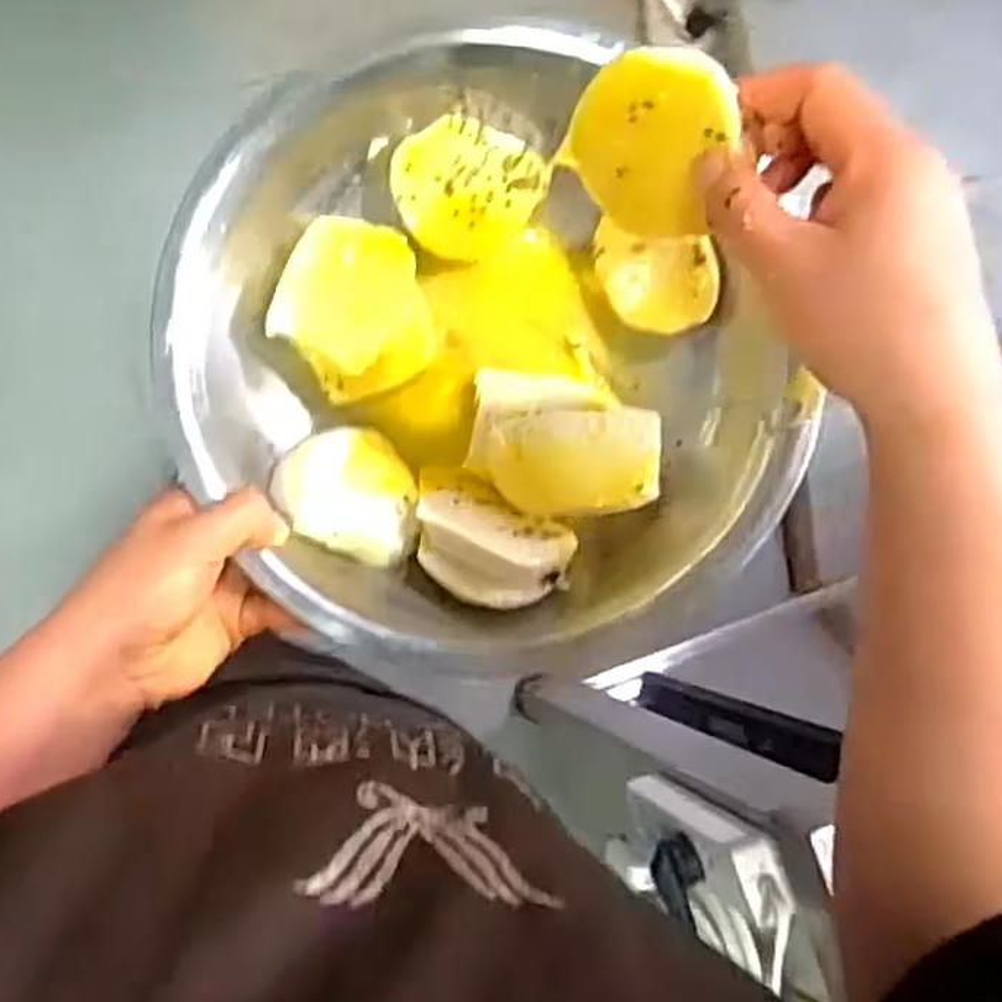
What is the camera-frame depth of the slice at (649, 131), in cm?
34.7
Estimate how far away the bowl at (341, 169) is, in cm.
44.5
